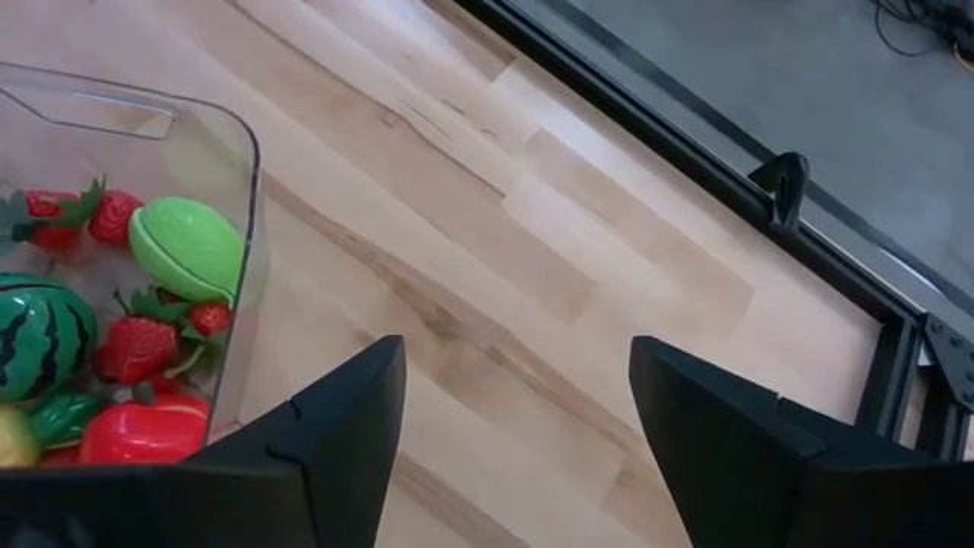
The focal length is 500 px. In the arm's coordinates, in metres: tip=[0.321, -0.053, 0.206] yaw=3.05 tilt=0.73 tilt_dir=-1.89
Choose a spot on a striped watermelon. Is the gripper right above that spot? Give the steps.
Striped watermelon: at (49, 328)
Going straight down, the gripper lands at: (434, 416)
Gap right in the picture ≈ -0.189 m
Gap up in the picture ≈ 0.034 m
Picture right, in the arm's axes = (cos(yaw), sin(yaw)) = (cos(3.05), sin(3.05)) = (-0.996, 0.091)
Picture up, in the arm's axes = (-sin(yaw), cos(yaw)) = (-0.091, -0.996)
Move = gap right × picture right + gap up × picture up = -0.189 × (-0.996, 0.091) + 0.034 × (-0.091, -0.996) = (0.185, -0.051) m
Goal = tip + move = (0.321, -0.053) + (0.185, -0.051) = (0.506, -0.104) m
Length of the move = √(0.185² + (-0.051)²) = 0.192 m
Lined up (within 0.02 m)? 0.192 ≥ 0.02, so no
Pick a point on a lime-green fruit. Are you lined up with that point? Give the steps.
Lime-green fruit: at (187, 242)
Going straight down, the gripper lands at: (434, 416)
Gap right in the picture ≈ -0.142 m
Gap up in the picture ≈ 0.086 m
Picture right, in the arm's axes = (cos(yaw), sin(yaw)) = (cos(3.05), sin(3.05)) = (-0.996, 0.091)
Picture up, in the arm's axes = (-sin(yaw), cos(yaw)) = (-0.091, -0.996)
Move = gap right × picture right + gap up × picture up = -0.142 × (-0.996, 0.091) + 0.086 × (-0.091, -0.996) = (0.134, -0.099) m
Goal = tip + move = (0.321, -0.053) + (0.134, -0.099) = (0.455, -0.152) m
Length of the move = √(0.134² + (-0.099)²) = 0.167 m
Lined up (within 0.02 m)? 0.167 ≥ 0.02, so no
